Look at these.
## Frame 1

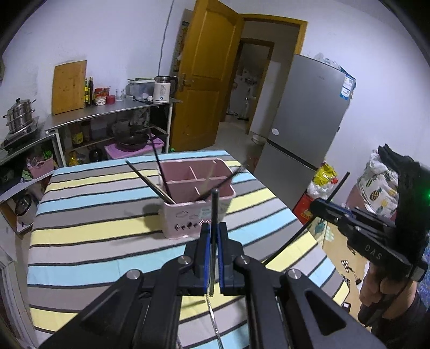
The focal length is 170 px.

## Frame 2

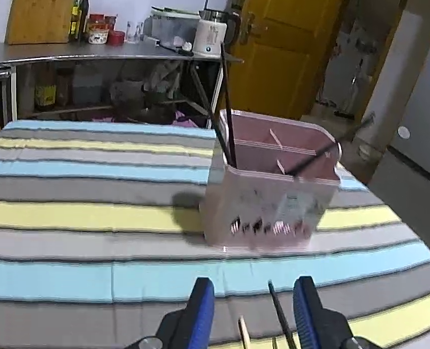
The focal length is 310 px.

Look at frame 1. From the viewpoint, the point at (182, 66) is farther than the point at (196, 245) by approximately 45.3 inches.
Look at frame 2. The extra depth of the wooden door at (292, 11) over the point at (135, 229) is 51.5 inches.
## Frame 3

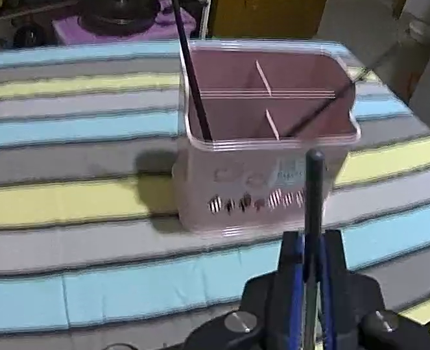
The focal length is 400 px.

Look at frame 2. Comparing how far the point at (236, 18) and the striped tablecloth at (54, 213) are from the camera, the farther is the point at (236, 18).
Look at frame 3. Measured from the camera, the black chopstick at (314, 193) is 4.2 inches away.
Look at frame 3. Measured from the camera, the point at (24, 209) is 14.0 inches away.
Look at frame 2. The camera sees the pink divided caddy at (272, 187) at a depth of 13.1 inches.
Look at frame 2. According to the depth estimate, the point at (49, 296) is 10.0 inches from the camera.
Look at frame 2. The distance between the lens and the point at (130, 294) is 11.1 inches.
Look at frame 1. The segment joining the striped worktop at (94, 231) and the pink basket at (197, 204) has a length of 9.9 inches.
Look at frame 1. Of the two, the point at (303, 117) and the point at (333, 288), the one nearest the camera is the point at (333, 288).
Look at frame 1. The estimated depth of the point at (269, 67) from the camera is 91.2 inches.
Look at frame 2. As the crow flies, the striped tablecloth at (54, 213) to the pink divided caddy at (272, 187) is 10.5 inches.
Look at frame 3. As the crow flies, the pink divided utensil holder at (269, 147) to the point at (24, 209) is 9.4 inches.
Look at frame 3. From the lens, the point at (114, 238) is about 13.7 inches away.
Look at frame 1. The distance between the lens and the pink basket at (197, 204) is 11.8 inches.
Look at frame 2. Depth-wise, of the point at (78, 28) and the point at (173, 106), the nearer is the point at (78, 28).
